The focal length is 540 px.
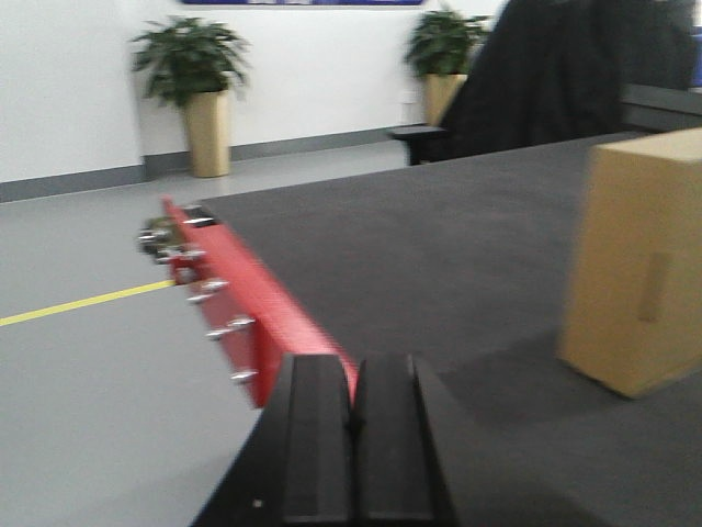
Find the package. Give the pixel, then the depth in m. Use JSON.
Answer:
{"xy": [642, 276], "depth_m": 0.340}

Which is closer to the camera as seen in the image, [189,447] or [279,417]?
[279,417]

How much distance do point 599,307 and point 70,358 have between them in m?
1.790

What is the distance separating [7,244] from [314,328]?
272.0cm

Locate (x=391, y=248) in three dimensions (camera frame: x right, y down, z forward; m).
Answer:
(0.046, 0.005, 0.635)

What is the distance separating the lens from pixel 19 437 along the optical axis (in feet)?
4.724

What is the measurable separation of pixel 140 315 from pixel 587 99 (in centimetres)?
165.0

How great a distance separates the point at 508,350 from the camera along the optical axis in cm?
43.7

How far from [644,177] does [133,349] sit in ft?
5.838

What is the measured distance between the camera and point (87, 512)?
1.225m

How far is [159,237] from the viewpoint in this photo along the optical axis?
27.00 inches

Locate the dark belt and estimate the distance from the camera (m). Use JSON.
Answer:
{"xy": [440, 242], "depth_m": 0.654}

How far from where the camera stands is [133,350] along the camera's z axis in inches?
70.93

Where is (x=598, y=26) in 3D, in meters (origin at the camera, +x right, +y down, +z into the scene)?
(0.682, -0.604, 1.512)

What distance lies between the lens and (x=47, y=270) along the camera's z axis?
236.6 cm

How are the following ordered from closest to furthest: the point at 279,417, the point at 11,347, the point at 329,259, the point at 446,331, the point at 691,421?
the point at 279,417 < the point at 691,421 < the point at 446,331 < the point at 329,259 < the point at 11,347

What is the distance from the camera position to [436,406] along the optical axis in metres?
0.096

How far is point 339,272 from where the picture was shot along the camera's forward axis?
57.3cm

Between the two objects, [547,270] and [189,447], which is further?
[189,447]
